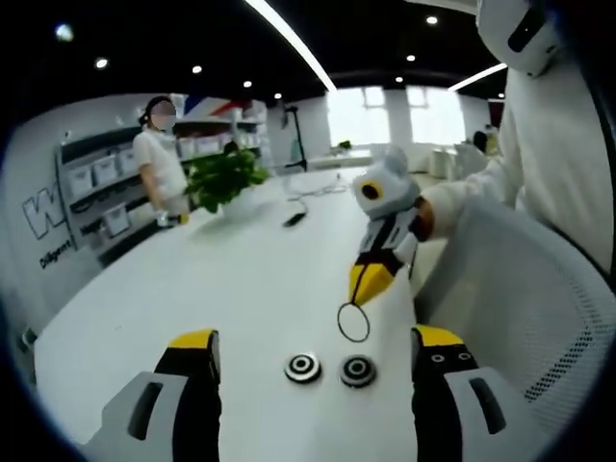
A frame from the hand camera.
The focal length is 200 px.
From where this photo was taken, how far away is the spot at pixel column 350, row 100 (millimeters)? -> approx. 4320 mm
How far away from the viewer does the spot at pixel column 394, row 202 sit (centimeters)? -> approx. 23.3 cm
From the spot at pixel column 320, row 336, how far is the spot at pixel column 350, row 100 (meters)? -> approx. 5.497 m
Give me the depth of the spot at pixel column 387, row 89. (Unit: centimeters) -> approx. 395.4 cm
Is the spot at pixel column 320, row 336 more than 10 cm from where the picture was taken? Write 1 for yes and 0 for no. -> 1
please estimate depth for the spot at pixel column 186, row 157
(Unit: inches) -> approx. 83.3 in
